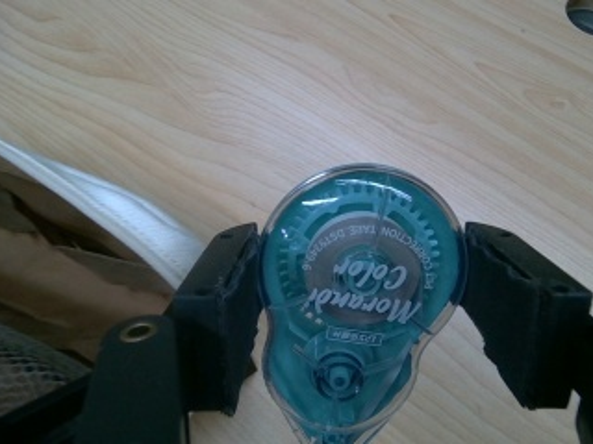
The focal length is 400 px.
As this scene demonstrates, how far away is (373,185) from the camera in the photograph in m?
0.082

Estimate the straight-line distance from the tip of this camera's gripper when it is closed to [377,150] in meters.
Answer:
0.157

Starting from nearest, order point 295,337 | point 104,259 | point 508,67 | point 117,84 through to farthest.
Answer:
1. point 295,337
2. point 104,259
3. point 508,67
4. point 117,84

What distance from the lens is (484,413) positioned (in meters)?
0.193

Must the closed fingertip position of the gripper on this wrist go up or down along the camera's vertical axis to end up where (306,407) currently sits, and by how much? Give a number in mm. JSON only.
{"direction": "down", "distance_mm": 29}

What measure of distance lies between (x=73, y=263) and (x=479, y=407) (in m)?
0.233

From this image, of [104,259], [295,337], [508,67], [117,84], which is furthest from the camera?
[117,84]

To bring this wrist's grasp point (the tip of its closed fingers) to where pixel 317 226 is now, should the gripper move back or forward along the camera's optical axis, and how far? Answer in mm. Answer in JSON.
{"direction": "back", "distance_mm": 29}

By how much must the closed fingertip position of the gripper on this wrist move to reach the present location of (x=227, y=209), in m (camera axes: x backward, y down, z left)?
(-0.136, -0.016, 0.059)

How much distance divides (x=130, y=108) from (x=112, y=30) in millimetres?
78

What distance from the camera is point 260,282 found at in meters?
0.085

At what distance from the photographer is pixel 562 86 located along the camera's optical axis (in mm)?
262

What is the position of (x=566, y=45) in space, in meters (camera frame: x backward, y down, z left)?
(-0.275, -0.128, -0.194)

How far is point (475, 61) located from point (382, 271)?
0.838 ft

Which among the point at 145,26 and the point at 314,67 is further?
the point at 145,26

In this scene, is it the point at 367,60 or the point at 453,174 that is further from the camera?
the point at 367,60

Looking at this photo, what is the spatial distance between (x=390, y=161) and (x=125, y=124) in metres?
0.178

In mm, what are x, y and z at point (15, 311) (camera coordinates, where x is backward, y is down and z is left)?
(-237, 51, 158)

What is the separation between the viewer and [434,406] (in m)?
0.197

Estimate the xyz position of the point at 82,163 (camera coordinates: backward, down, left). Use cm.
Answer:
(-26.9, -3.8, 13.7)

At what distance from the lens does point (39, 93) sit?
0.295 meters

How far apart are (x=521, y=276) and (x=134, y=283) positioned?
8.13 inches

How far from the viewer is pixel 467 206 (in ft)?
0.771

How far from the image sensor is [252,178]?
254 mm

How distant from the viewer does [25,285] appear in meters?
0.235

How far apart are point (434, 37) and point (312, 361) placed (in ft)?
0.917

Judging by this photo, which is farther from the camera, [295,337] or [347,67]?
[347,67]
